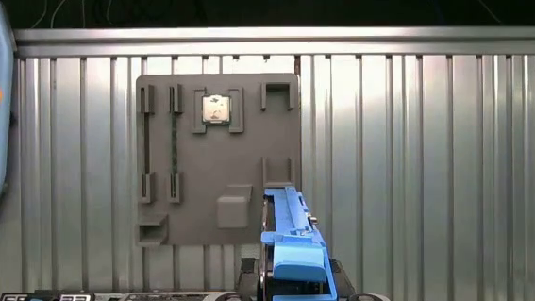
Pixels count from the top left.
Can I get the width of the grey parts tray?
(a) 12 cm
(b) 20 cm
(b) 20 cm
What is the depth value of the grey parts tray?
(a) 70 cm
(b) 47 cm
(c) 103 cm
(b) 47 cm
